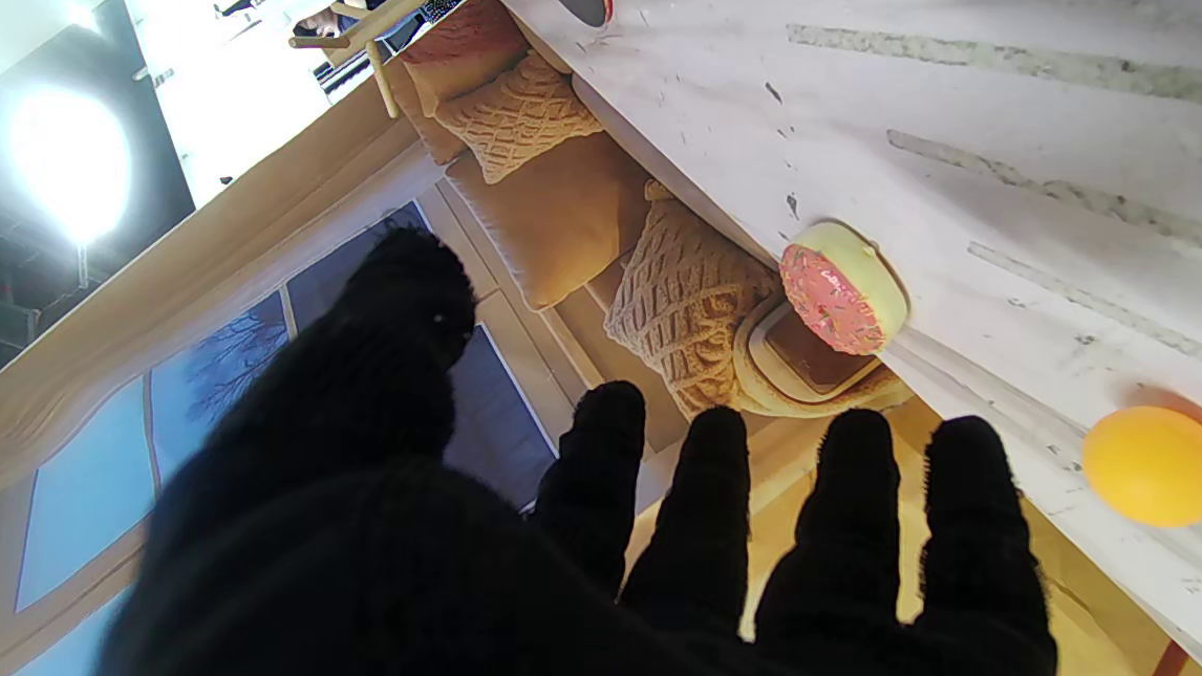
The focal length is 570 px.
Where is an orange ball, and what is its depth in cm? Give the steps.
Location: (1155, 464)
Opposite edges: (1141, 522), (1173, 410)
Size in pixels = sqrt((1173 - 1141)**2 + (522 - 410)**2) = 116 px
Actual size ~ 3.9 cm
Depth = focal length * actual size / size in pixels = 570 * 3.9 / 116 = 19.2 cm
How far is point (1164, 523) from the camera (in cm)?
18.5
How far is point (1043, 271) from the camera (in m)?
0.202
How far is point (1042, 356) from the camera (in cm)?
23.9
